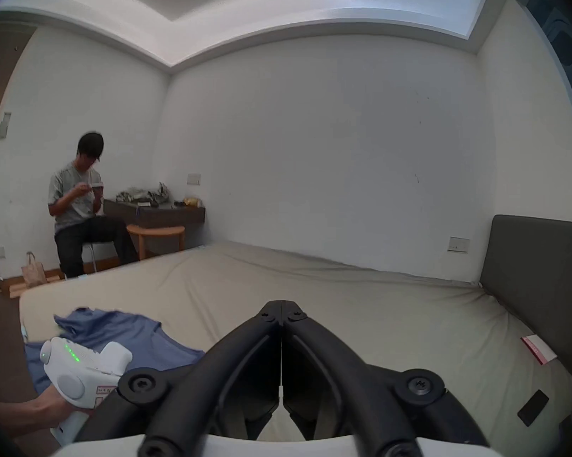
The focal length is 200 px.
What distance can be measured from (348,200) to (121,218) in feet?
5.324

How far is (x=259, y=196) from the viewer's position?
1480 mm

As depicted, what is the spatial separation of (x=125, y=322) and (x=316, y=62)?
190.8cm

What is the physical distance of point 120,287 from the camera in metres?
0.596

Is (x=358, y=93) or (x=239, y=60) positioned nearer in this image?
(x=358, y=93)

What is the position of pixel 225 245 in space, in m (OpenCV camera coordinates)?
(-0.443, 0.127, 1.431)

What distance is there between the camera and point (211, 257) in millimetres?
1154

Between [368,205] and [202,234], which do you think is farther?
[202,234]

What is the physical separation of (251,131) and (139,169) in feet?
4.514

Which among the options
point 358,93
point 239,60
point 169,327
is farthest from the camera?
point 239,60

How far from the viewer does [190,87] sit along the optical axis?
5.415 feet

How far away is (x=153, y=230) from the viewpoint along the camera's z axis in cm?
116.1

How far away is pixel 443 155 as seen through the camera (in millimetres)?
1001

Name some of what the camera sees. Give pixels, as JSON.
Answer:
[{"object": "person", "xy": [81, 203]}, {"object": "paper bag", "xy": [31, 269]}, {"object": "shirt", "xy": [118, 336]}, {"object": "dark headboard", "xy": [549, 276]}]

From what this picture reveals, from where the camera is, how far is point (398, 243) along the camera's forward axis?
1179 millimetres

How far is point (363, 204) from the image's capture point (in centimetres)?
123.4

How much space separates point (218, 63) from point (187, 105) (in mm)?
557

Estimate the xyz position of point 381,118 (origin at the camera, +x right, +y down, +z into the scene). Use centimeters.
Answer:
(65.0, -73.3, 111.8)
